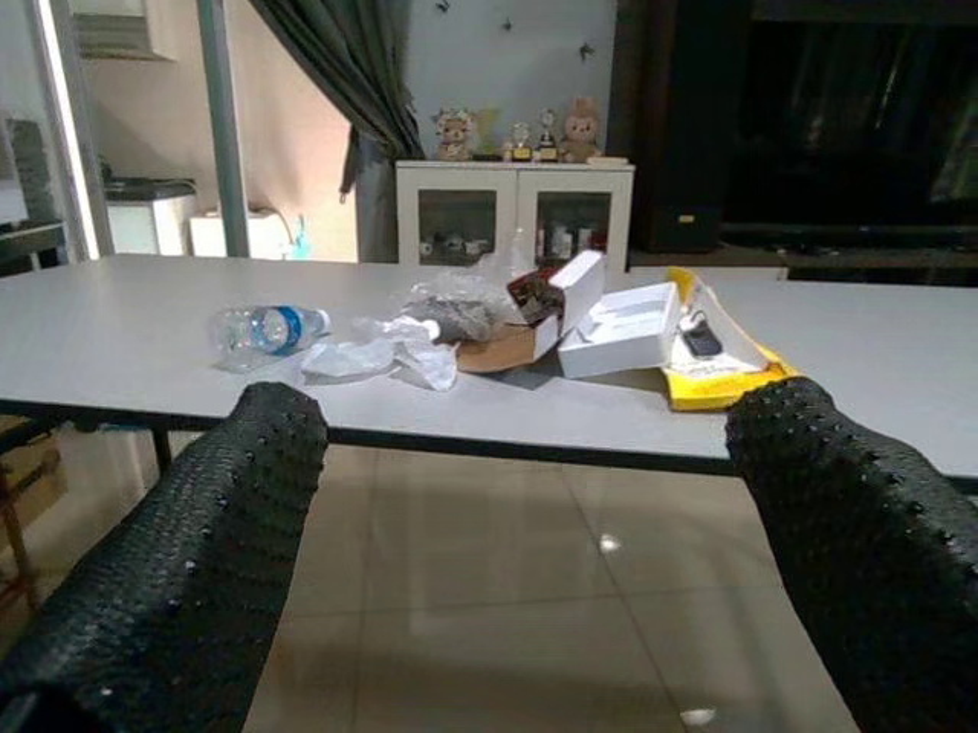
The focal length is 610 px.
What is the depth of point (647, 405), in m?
0.477
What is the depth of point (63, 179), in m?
1.776
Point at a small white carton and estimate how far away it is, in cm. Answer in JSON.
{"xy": [627, 332], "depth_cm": 52.1}
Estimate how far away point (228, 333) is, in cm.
56.3
